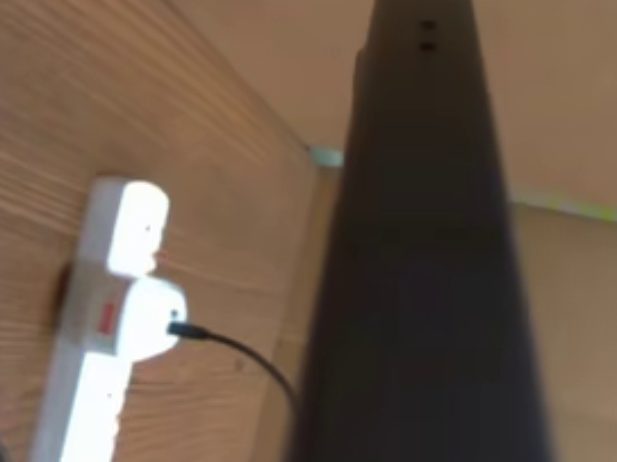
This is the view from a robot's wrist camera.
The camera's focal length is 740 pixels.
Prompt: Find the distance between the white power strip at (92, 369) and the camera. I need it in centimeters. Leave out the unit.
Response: 45.8

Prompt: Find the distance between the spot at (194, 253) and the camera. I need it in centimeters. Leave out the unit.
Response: 62.1

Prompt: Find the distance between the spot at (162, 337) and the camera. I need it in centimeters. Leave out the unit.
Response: 46.3

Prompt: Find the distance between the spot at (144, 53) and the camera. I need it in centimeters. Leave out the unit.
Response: 48.8

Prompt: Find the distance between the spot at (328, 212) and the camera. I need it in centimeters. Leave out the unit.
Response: 89.5

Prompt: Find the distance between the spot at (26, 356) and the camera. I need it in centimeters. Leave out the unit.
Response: 43.7

